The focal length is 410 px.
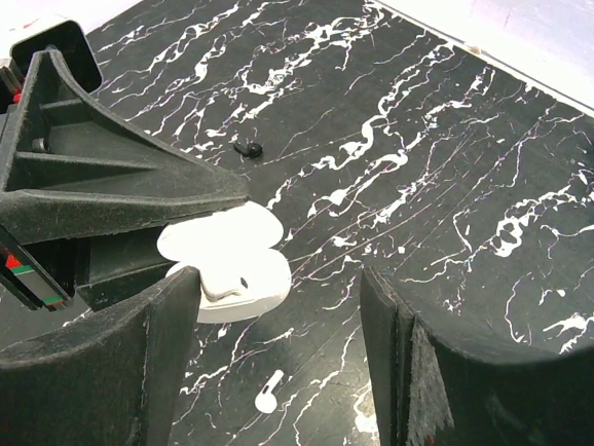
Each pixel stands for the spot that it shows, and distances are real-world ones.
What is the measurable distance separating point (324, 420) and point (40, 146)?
0.263m

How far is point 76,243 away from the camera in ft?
0.569

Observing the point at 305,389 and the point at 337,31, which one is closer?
the point at 305,389

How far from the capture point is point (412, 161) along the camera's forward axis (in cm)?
40.8

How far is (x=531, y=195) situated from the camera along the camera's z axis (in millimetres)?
380

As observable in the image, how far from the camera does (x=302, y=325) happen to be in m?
0.340

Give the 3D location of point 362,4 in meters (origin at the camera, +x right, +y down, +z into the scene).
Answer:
(0.086, -0.288, 0.533)

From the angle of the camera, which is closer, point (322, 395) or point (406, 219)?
point (322, 395)

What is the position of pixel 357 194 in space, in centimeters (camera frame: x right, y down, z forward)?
(5.9, -2.7, 39.5)

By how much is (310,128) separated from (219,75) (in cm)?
14.2

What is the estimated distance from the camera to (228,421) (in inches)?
12.15

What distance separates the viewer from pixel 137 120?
465 mm

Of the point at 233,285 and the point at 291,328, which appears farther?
the point at 291,328

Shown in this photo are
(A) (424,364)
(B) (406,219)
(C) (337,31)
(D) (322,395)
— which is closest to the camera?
(A) (424,364)

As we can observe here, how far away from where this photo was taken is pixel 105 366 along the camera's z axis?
0.073 meters

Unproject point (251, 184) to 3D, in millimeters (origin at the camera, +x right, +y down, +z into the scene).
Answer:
(-46, -39, 411)

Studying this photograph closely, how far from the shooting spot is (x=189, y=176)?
0.512 feet

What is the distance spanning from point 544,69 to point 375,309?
460mm

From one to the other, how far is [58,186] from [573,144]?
0.453 meters

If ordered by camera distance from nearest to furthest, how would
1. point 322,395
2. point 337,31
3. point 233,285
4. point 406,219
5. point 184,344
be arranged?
point 184,344, point 233,285, point 322,395, point 406,219, point 337,31

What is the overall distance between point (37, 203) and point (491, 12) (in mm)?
513

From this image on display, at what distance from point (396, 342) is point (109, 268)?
12.1cm

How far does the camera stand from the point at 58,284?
0.157m
